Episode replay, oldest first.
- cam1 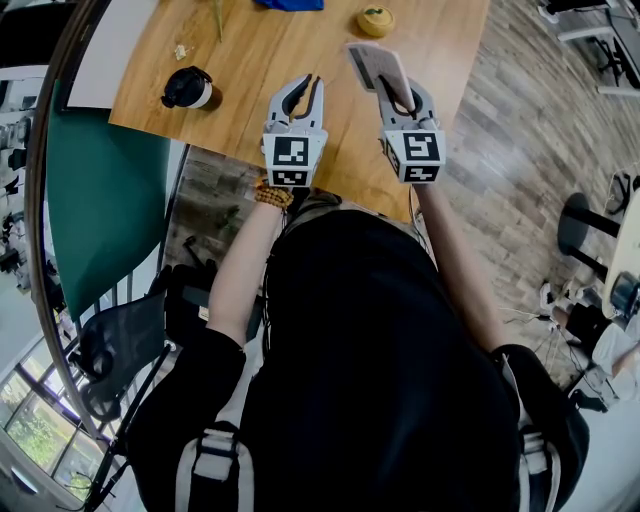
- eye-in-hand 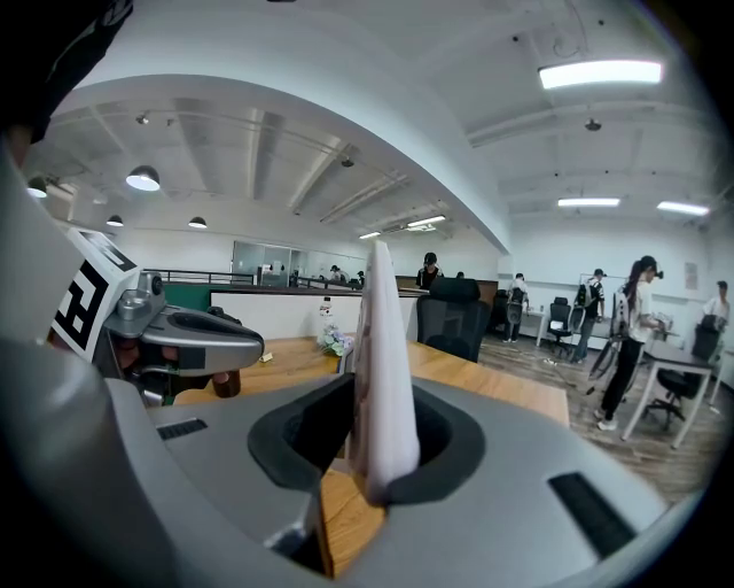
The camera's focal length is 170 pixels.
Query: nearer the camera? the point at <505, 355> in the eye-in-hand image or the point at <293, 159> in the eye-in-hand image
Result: The point at <505, 355> in the eye-in-hand image, by the look of it.
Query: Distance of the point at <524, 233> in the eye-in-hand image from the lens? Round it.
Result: Its depth is about 3.3 meters.
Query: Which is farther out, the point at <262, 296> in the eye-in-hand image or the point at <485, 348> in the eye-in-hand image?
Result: the point at <485, 348> in the eye-in-hand image
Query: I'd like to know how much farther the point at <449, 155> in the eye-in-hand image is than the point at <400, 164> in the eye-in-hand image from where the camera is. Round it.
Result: My estimate is 0.3 meters.
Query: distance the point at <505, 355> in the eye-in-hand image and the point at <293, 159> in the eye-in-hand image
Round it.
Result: Straight line: 5.8 meters.
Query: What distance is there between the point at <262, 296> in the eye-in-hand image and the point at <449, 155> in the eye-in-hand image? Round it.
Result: It comes to 2.4 meters.
